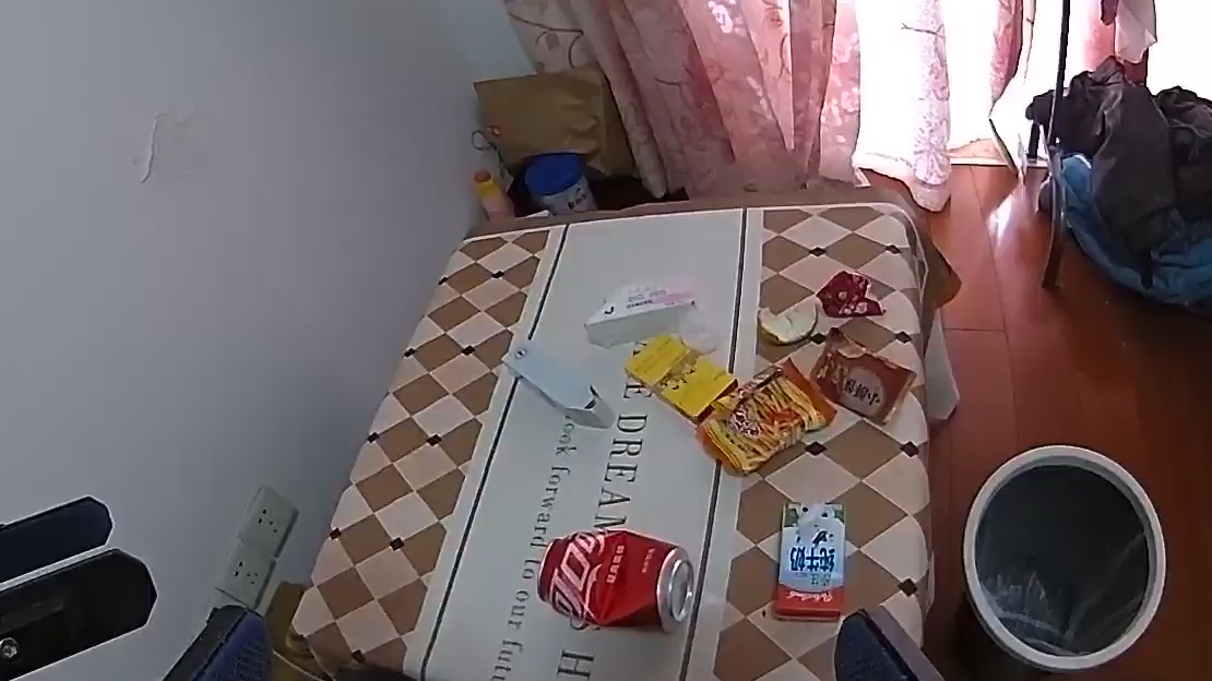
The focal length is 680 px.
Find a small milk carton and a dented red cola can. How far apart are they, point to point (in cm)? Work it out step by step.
Small milk carton: at (814, 562), depth: about 45.0 cm
Dented red cola can: at (617, 581), depth: about 49.3 cm
Gap across the image: about 14.0 cm
Depth gap = 49.3 - 45.0 = 4.3 cm
Distance = sqrt(gap across the image^2 + depth gap^2) = sqrt(14.0^2 + 4.3^2) = 14.6 cm
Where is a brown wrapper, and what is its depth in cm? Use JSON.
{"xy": [860, 382], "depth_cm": 52.9}
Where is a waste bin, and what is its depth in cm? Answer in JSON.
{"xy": [1065, 557], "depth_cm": 66.5}
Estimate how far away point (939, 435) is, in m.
0.929
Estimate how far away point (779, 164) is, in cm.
120.2
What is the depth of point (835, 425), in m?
0.537
